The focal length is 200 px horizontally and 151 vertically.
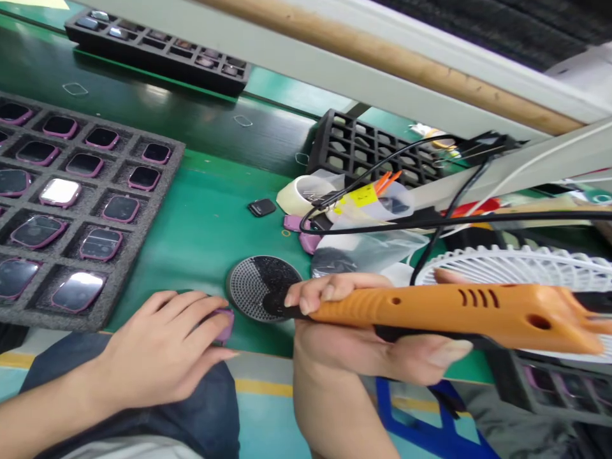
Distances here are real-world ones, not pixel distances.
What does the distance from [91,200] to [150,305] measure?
185mm

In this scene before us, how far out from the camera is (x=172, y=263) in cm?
24.2

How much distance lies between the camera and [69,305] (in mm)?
121

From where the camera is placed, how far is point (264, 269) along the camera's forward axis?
1.022ft

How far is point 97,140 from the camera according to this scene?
0.190 metres

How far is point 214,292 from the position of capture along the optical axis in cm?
26.5

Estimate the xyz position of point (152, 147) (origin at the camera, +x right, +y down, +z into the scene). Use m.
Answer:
(-0.219, -0.172, 0.248)

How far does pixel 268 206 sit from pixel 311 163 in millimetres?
212

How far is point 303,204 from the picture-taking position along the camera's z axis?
37.5 centimetres

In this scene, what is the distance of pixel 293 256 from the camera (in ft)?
1.226

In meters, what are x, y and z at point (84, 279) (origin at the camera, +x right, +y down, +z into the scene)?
(-0.211, 0.073, 0.136)

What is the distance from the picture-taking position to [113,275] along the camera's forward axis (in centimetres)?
15.4

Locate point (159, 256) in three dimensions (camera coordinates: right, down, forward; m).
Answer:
(-0.189, 0.053, 0.232)

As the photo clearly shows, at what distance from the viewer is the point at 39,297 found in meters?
0.111
